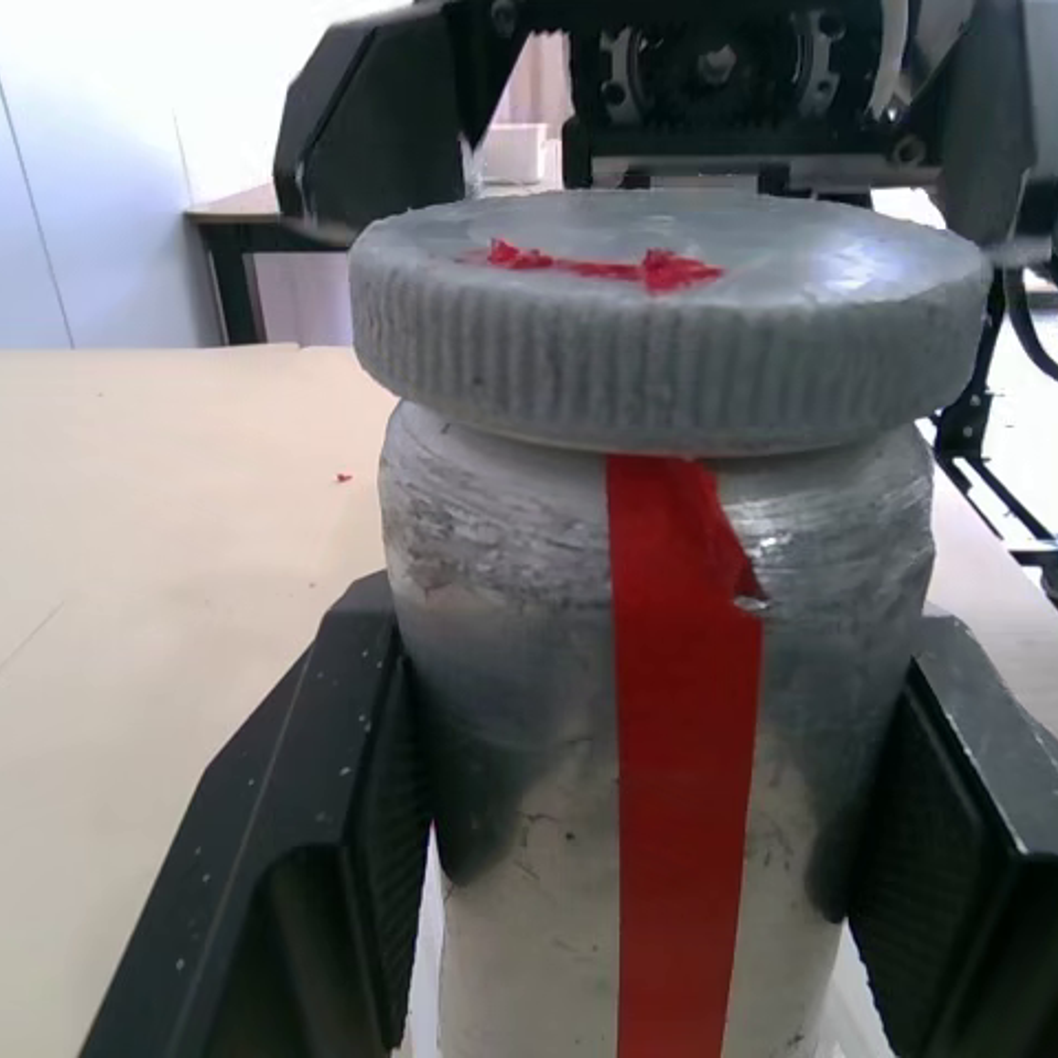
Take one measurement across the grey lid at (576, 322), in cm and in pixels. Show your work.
Physical size ≈ 4.5 cm
Edges: (353, 322), (979, 322)
Size in the image = 979 - 353 = 626 px
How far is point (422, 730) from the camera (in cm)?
7.5
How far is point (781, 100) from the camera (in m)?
0.14
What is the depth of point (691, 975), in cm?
7.3
